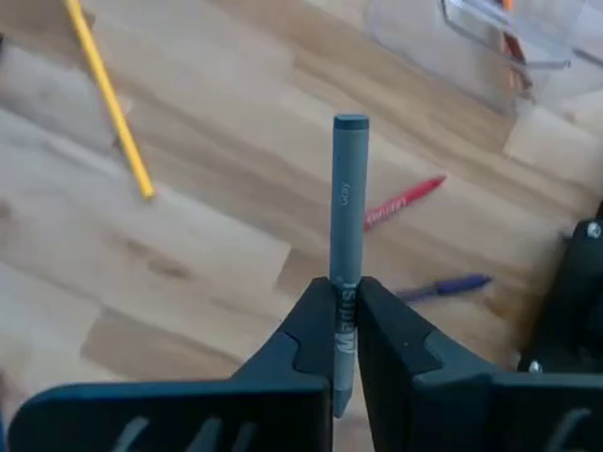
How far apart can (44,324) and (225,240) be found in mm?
137

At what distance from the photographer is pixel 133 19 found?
11.61 inches

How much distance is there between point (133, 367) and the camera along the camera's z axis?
0.935 feet

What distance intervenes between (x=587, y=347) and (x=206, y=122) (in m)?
0.306

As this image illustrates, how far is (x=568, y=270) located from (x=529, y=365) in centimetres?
7.3

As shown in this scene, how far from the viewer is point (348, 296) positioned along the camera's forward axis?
9.6cm

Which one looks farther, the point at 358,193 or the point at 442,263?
the point at 442,263

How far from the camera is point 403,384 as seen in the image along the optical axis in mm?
62

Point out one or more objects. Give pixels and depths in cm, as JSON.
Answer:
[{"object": "grey crayon", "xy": [347, 188], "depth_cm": 9.4}]

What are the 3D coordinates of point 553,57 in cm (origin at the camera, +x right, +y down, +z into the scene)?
(19.8, -13.3, 31.5)

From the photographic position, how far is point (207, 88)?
297mm

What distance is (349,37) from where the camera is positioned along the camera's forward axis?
0.305 meters

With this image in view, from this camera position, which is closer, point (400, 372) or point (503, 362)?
point (400, 372)

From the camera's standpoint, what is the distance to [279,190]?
297 mm

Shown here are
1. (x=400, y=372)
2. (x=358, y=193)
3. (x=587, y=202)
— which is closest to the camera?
(x=400, y=372)

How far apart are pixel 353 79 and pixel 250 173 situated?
4.11 inches

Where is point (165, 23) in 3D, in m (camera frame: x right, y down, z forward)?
(-0.099, -0.147, 0.296)

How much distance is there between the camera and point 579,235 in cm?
28.4
